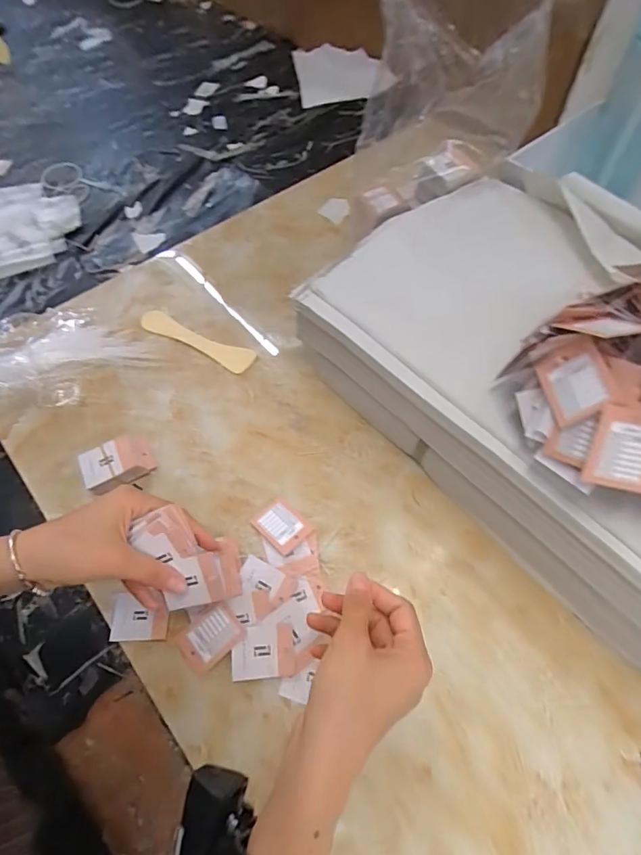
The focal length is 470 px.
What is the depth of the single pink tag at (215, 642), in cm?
38.3
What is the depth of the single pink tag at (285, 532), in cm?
43.5
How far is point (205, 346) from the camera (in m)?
0.547
